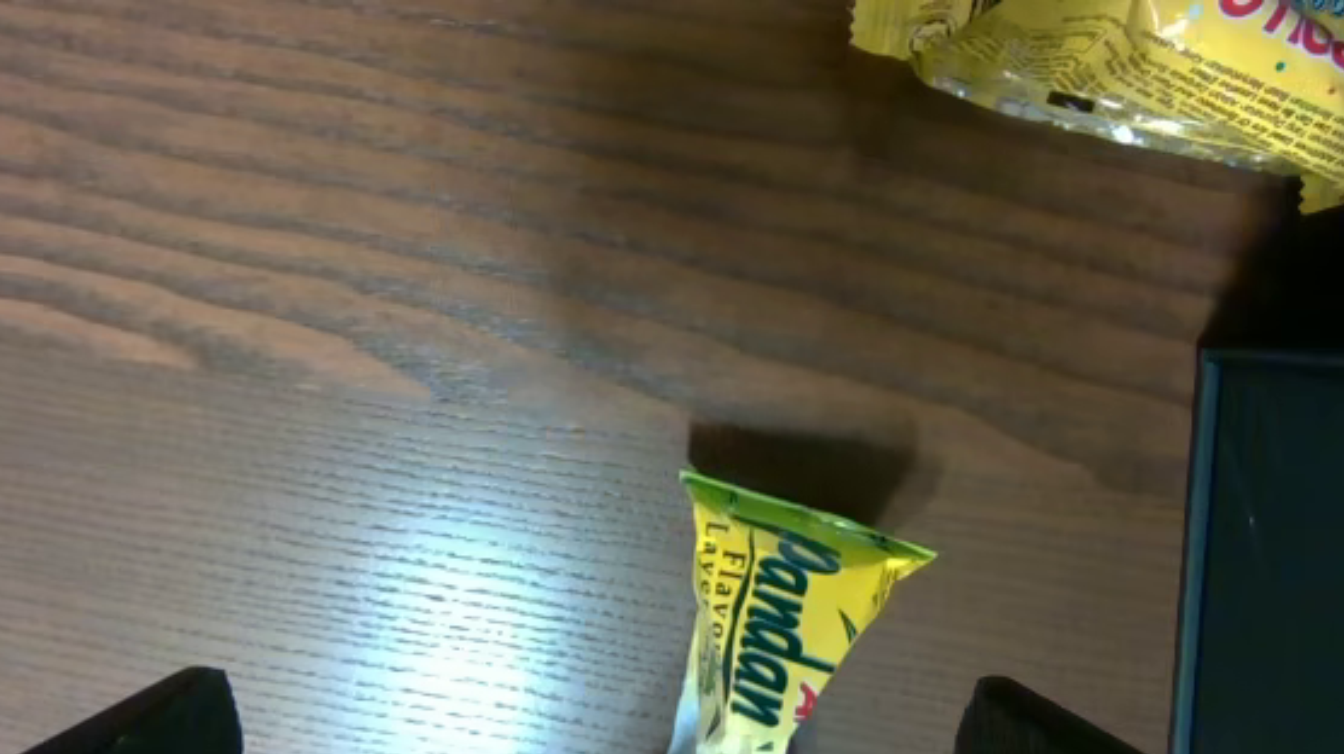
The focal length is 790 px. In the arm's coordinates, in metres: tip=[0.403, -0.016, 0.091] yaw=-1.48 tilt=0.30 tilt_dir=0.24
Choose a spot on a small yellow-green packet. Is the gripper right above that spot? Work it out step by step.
Small yellow-green packet: at (1209, 80)
Where the gripper would land: (605, 506)
Error right in the image ~ 0.115 m
Error up in the image ~ 0.093 m
Image right, in the arm's axes = (cos(yaw), sin(yaw)) = (cos(-1.48), sin(-1.48)) = (0.091, -0.996)
Image up, in the arm's axes = (-sin(yaw), cos(yaw)) = (0.996, 0.091)
Move = error right * image right + error up * image up = 0.115 * (0.091, -0.996) + 0.093 * (0.996, 0.091) = (0.103, -0.106) m
Goal = tip + move = (0.403, -0.016) + (0.103, -0.106) = (0.506, -0.122) m
Distance to move = sqrt(0.103**2 + (-0.106)**2) = 0.148 m
Lined up (within 0.02 m)? 0.148 >= 0.02, so no
